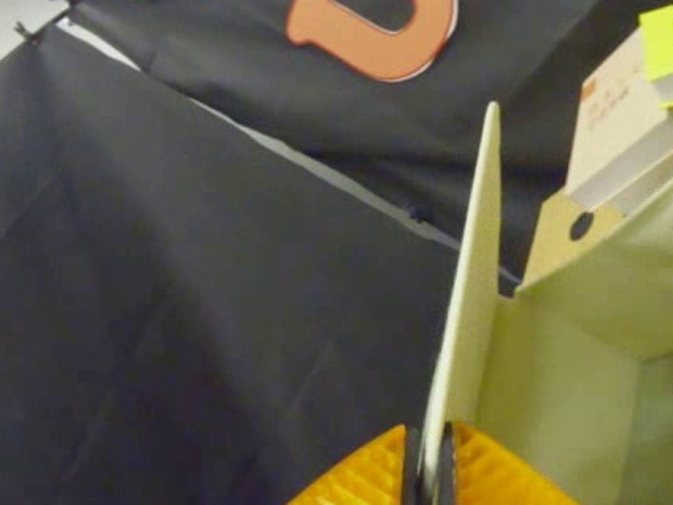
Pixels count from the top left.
How far off is the spot at (38,308) from the spot at (149,124)? (Unit: centimeters) Reply in plain English.
Best guess: 50.4 cm.
What is the distance between the spot at (100,32) and the spot at (245,334), measured point to point? (Unit: centimeters) Reply in plain English.
roughly 90.4 cm
Let me know the depth of the spot at (256,404). (Unit: centimeters) Reply in plain English.
The spot at (256,404) sits about 90.5 cm away.
